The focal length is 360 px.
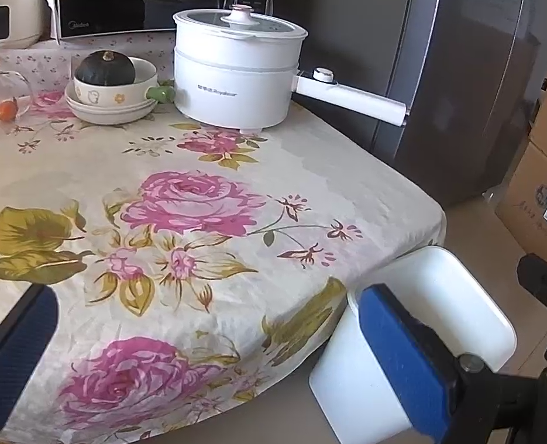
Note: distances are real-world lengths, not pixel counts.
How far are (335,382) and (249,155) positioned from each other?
1.231ft

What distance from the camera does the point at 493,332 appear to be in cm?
45.2

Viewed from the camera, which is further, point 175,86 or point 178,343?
point 175,86

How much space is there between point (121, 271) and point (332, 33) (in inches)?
28.92

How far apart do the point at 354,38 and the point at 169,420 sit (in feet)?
2.60

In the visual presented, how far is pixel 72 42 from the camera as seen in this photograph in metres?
0.58

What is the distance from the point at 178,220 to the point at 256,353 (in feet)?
0.57

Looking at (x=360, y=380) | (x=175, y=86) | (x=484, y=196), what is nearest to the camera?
(x=360, y=380)

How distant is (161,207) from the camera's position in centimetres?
41.7

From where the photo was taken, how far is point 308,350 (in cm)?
48.1

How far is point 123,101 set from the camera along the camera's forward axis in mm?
513

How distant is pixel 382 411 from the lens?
0.40 metres

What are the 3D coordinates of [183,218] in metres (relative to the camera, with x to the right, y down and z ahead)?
(-0.104, -0.004, 0.412)

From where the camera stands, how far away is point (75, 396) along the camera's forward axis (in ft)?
0.81

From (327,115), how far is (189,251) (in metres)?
0.63

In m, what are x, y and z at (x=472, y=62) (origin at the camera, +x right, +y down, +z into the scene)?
(0.467, -0.335, 0.666)

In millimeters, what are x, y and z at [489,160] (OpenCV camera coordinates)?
(743, -181, 1046)

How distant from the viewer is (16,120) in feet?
1.65

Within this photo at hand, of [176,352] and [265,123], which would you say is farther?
[265,123]

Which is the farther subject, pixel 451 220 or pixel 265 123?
pixel 451 220

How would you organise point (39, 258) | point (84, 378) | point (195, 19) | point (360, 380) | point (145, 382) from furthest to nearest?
point (195, 19) > point (360, 380) > point (39, 258) > point (145, 382) > point (84, 378)

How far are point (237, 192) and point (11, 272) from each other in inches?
11.51

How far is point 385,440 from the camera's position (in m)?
0.53
